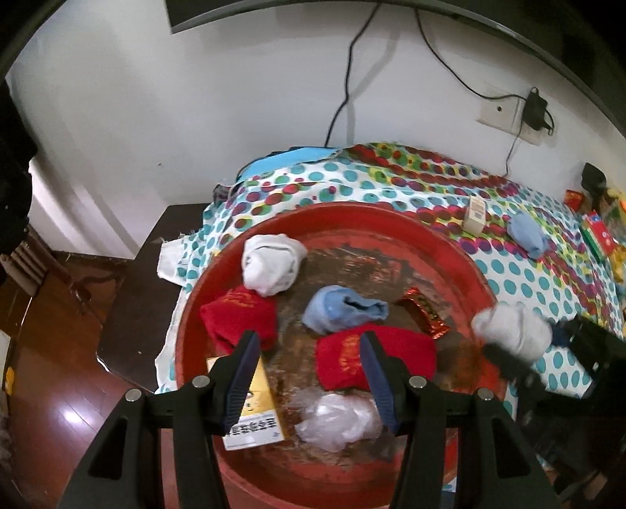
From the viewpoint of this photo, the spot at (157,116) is 39.0cm away.
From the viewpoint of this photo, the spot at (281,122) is 40.1cm away.
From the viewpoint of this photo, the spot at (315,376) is 20.7cm away.
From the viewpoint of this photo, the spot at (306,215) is 28.5cm away.
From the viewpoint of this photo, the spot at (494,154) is 34.1cm away.
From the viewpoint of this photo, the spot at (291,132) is 41.6cm away.
